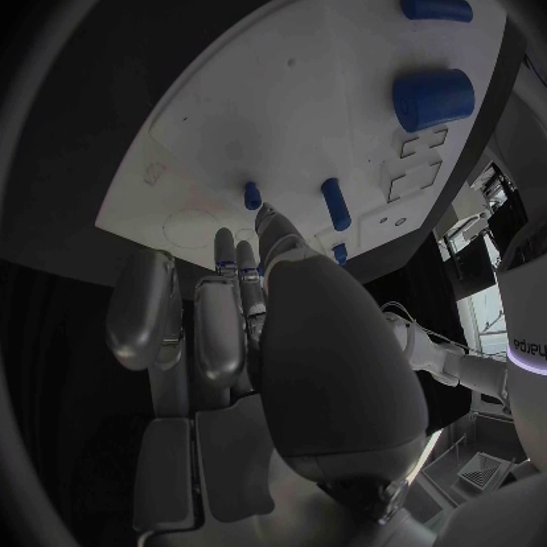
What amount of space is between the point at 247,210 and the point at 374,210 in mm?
181

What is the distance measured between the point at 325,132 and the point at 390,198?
0.119 meters

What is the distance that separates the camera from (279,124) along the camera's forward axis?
0.314 ft

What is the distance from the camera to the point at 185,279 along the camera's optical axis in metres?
0.280

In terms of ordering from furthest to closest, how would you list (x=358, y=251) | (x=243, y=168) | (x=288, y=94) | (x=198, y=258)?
(x=358, y=251) → (x=198, y=258) → (x=243, y=168) → (x=288, y=94)

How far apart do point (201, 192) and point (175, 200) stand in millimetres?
24

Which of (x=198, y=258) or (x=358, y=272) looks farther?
(x=358, y=272)

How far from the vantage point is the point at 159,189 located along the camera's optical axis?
0.403 feet

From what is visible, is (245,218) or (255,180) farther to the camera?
(245,218)

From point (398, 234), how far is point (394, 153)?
0.236 m

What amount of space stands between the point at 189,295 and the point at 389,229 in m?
0.399

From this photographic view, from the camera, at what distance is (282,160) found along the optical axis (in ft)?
0.394

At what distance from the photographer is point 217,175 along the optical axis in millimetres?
116

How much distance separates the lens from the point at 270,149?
0.110 m

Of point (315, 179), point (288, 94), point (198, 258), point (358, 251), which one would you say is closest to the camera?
point (288, 94)

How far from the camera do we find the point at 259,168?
122 mm

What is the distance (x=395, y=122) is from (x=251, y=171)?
12.6 cm

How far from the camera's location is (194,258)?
22.3 centimetres

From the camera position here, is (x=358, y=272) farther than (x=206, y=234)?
Yes

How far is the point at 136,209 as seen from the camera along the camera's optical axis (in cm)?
12.8

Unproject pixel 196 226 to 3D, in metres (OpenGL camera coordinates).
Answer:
(-0.081, 0.040, -0.174)

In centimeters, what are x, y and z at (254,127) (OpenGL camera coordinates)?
(-1.2, 7.0, -9.4)

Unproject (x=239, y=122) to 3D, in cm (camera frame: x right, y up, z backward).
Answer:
(-2.0, 7.0, -8.9)
